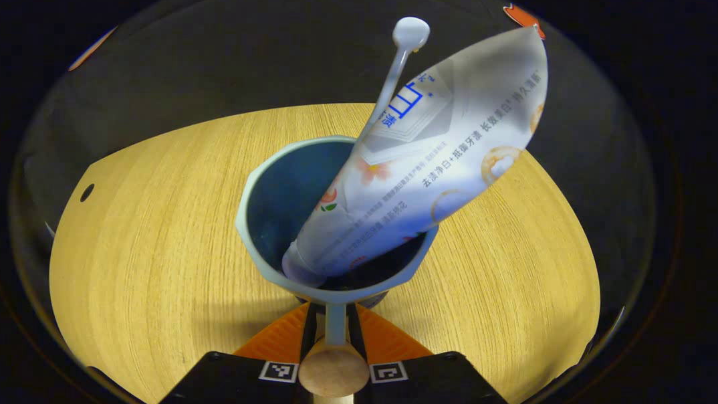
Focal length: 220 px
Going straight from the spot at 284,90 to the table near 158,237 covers 12.2 in.
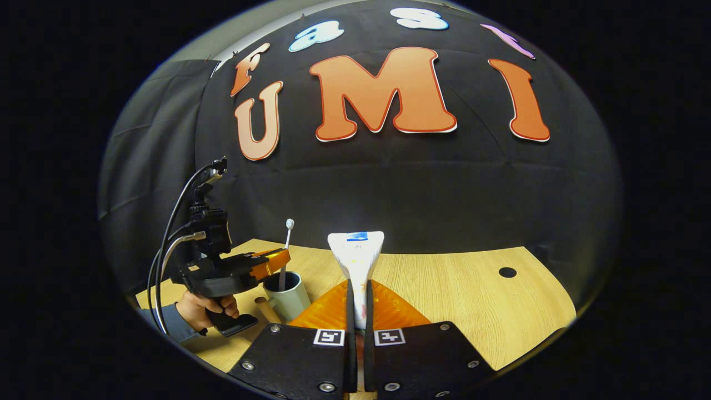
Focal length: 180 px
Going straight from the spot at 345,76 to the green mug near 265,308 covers 23.6 in.
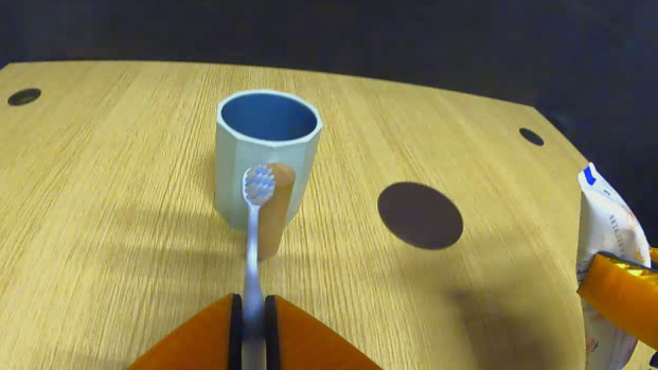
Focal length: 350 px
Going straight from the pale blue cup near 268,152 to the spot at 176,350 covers 6.0 in.
